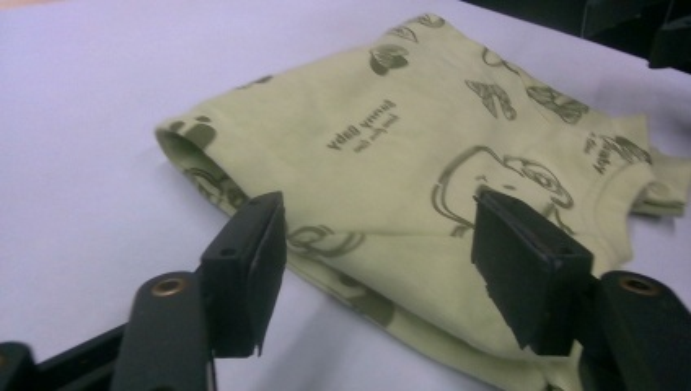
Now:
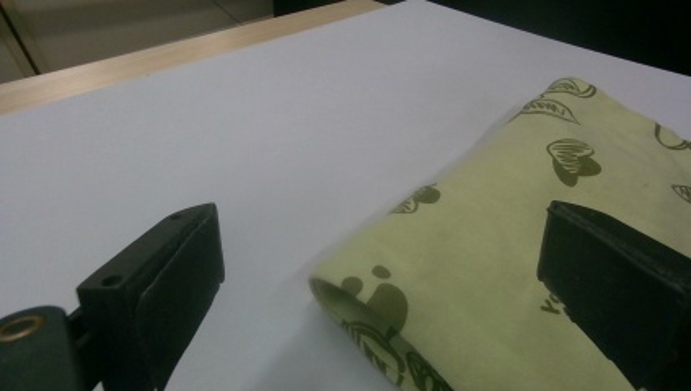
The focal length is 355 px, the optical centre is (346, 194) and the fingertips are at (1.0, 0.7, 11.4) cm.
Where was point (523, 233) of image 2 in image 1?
[331, 102]
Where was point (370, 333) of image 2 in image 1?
[203, 174]
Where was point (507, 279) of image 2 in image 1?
[306, 128]
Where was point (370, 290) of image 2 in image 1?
[189, 127]
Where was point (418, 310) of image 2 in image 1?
[225, 140]
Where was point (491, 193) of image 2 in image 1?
[314, 77]
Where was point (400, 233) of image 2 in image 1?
[229, 100]
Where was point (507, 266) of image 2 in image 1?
[308, 120]
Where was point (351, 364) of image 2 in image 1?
[187, 197]
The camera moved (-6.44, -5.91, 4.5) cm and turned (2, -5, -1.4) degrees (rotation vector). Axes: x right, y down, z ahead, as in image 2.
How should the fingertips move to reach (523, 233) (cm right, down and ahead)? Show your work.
Match in image 1: (331, 102)
Lens distortion: small
Corrected for the turn = (331, 102) rotated by (-2, 5, 1.4) degrees = (364, 115)
Shift in x = 364 - 523 = -159 px
Pixels from centre = 364 - 346 = 18 px
Depth = (focal length * move right - pixels from centre * move ahead) / shift = (355 * (-6.44) - 18 * 4.5) / (-159) = (-2286.2 - 81) / (-159) = -2367.2 / (-159) = 14.9 cm
Right of the camera = (x - centre x) * depth / focal length = (523 - 346) * 14.9 / 355 = 7.4 cm
Down from the camera = (y - centre y) * depth / focal length = (233 - 194) * 14.9 / 355 = 1.6 cm
Offset = (right, down, depth) - fingertips = (7.4, 1.6, 14.9) - (1.0, 0.7, 11.4) = (6.4, 0.9, 3.5) cm
Between the fingers? no
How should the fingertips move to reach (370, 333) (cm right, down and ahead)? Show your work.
Match in image 1: (203, 174)
Lens distortion: small
Corrected for the turn = (203, 174) rotated by (-2, 5, 1.4) degrees = (238, 184)
Shift in y = 184 - 333 = -149 px
Pixels from centre = 184 - 194 = -10 px
Depth = (focal length * move down - pixels from centre * move ahead) / shift = (355 * (-5.91) - (-10) * 4.5) / (-149) = (-2098.05 - (-45)) / (-149) = -2053.05 / (-149) = 13.8 cm
Right of the camera = (x - centre x) * depth / focal length = (370 - 346) * 13.8 / 355 = 0.9 cm
Down from the camera = (y - centre y) * depth / focal length = (333 - 194) * 13.8 / 355 = 5.4 cm
Offset = (right, down, depth) - fingertips = (0.9, 5.4, 13.8) - (1.0, 0.7, 11.4) = (-0.1, 4.7, 2.4) cm
Between the fingers? no
